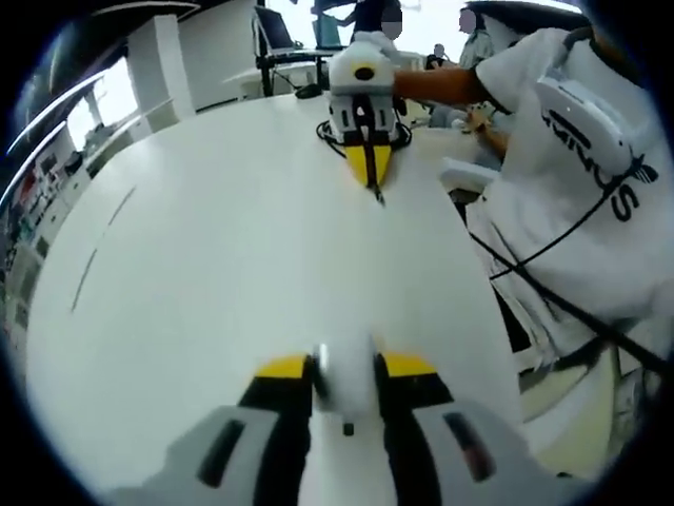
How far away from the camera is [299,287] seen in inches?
7.04

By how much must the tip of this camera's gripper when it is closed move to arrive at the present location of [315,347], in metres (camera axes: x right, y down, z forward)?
(-0.016, 0.018, 0.024)

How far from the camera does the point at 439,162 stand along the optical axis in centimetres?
45.5

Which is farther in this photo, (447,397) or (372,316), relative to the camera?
(372,316)

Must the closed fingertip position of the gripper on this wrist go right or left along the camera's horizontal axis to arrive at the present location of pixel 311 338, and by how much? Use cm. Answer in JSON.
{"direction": "left", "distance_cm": 2.0}

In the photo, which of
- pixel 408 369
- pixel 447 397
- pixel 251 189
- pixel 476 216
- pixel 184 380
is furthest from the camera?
pixel 476 216

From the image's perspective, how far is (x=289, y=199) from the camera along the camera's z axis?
0.808ft

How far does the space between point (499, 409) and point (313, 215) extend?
0.256 metres

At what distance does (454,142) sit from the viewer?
2.471ft

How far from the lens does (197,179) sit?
294mm

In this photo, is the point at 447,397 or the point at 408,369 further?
the point at 408,369

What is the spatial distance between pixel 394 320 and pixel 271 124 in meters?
0.466

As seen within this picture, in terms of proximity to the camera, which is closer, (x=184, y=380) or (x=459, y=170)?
(x=184, y=380)

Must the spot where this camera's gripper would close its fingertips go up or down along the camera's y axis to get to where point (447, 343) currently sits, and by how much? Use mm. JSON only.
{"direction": "down", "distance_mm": 19}

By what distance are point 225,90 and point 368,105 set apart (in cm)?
488.8

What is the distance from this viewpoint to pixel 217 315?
161 millimetres

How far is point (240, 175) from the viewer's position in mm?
287

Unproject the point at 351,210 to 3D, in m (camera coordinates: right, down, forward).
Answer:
(0.010, -0.044, 0.233)

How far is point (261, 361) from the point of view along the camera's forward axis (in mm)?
141

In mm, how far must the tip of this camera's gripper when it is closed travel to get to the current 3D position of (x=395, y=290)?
72

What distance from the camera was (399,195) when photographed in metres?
0.248

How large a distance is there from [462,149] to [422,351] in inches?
33.95

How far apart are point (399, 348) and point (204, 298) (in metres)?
0.170

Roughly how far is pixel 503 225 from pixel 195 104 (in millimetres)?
5382

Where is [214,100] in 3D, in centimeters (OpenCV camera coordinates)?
(-265.3, -315.6, 324.2)

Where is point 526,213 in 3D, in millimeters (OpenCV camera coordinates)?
(307, -64, 269)

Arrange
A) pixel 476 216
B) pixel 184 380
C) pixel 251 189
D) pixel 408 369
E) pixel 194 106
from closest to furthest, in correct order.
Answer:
pixel 408 369 < pixel 184 380 < pixel 251 189 < pixel 476 216 < pixel 194 106
